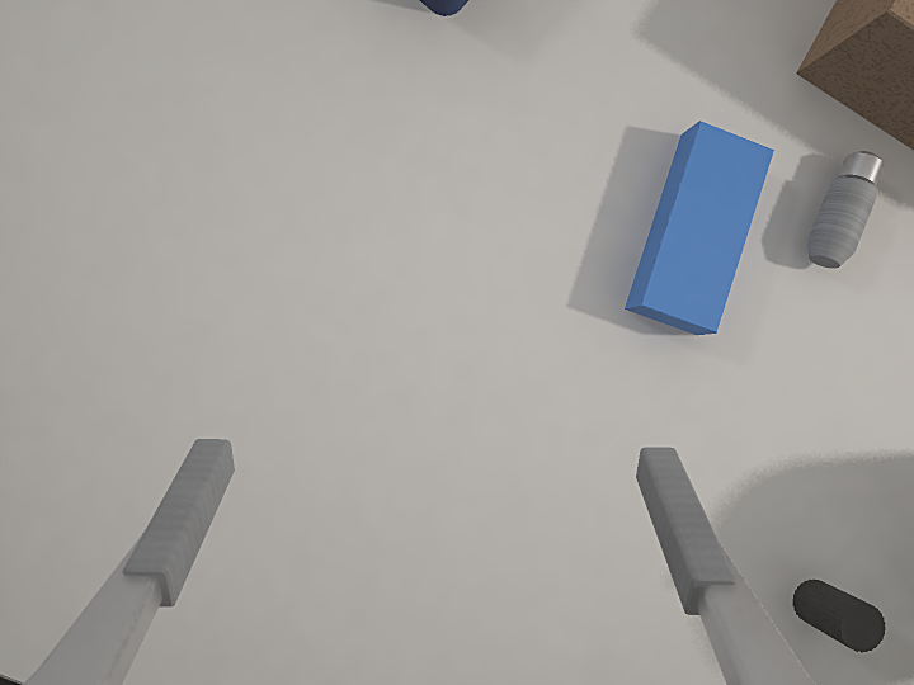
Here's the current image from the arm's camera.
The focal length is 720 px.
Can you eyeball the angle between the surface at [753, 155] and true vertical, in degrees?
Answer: 90°
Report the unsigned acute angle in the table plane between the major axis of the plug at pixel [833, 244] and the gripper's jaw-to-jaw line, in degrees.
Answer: 67°
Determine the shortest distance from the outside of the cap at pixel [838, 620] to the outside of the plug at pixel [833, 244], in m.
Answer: 0.126 meters
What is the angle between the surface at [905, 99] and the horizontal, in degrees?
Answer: 90°
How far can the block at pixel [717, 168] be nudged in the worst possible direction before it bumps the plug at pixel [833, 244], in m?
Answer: 0.029 meters
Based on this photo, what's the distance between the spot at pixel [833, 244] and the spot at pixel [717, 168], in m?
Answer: 0.055 meters
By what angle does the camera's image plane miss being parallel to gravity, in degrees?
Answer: 83°
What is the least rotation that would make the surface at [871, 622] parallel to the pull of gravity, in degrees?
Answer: 90°
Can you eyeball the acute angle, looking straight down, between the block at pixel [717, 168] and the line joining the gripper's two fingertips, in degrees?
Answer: 72°
